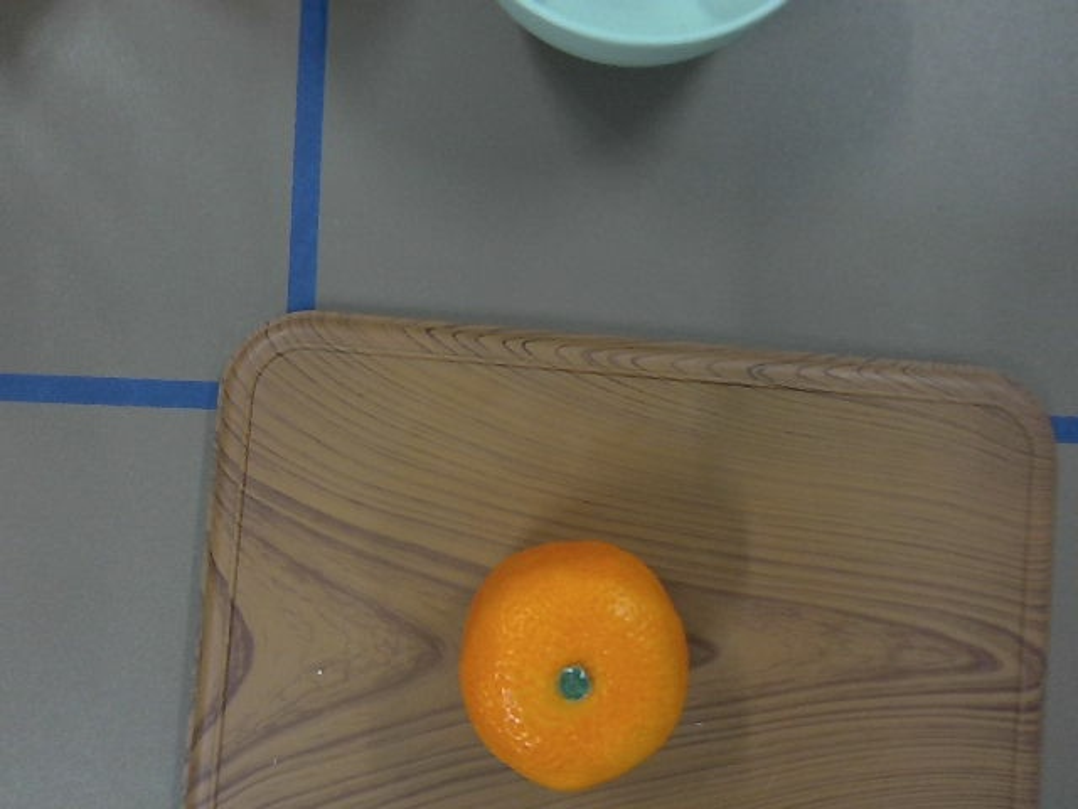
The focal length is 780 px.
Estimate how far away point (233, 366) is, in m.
0.277
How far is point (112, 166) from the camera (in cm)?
28.7
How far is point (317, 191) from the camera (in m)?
0.290
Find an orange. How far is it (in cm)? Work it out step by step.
Pixel: (575, 653)
Edges: (534, 547), (610, 777)
Span in pixels = √((610 − 534)² + (777 − 547)²) = 242 px
True span ≈ 6.9 cm
Depth = focal length × true span / span in pixels = 780 × 6.9 / 242 = 22.2 cm
